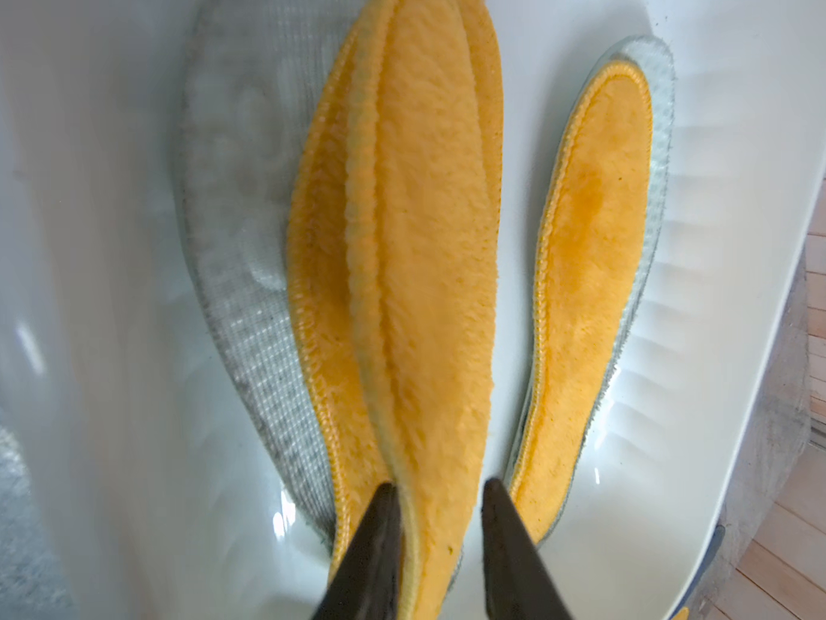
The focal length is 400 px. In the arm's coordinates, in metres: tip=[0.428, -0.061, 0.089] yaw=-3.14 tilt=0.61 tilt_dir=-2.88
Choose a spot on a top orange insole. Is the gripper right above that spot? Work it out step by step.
Top orange insole: at (426, 250)
Spot straight below the gripper: (444, 498)
Gap right in the image: about 0.007 m (measured parallel to the ground, though from here the point appears left of the landing spot)
Gap up in the image: about 0.051 m
Image right, in the arm's axes = (cos(yaw), sin(yaw)) = (cos(-3.14), sin(-3.14)) = (-1.000, -0.002)
Image up, in the arm's axes = (-sin(yaw), cos(yaw)) = (0.002, -1.000)
Move = gap right * image right + gap up * image up = 0.007 * (-1.000, -0.002) + 0.051 * (0.002, -1.000) = (-0.007, -0.051) m
New position = tip + move = (0.428, -0.061) + (-0.007, -0.051) = (0.421, -0.112) m
Length of the move = sqrt((-0.007)^2 + (-0.051)^2) = 0.051 m
Lined up (within 0.02 m)? 0.051 >= 0.02, so no
